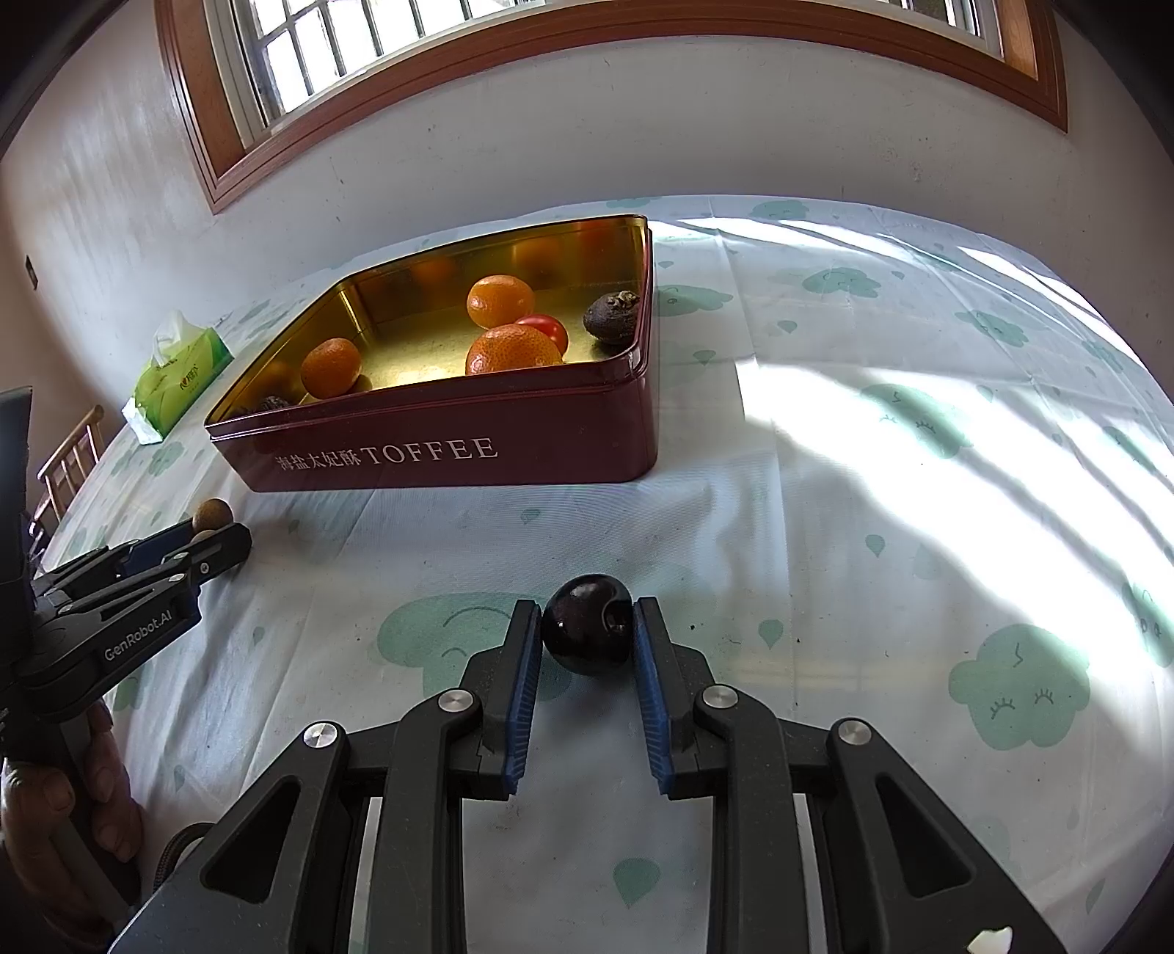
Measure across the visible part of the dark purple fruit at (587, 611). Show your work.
Actual span ~ 2.6 cm
Edge pixels: (587, 574), (587, 674)
Span in pixels = 674 - 574 = 100 px
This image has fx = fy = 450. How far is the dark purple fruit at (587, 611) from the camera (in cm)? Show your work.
Depth = focal length * actual span / span in pixels = 450 * 2.6 / 100 = 11.7 cm
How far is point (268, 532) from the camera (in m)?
0.18
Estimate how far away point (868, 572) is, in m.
0.12
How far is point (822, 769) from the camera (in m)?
0.06
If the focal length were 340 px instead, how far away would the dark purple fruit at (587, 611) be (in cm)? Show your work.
Depth = focal length * actual span / span in pixels = 340 * 2.6 / 100 = 8.8 cm
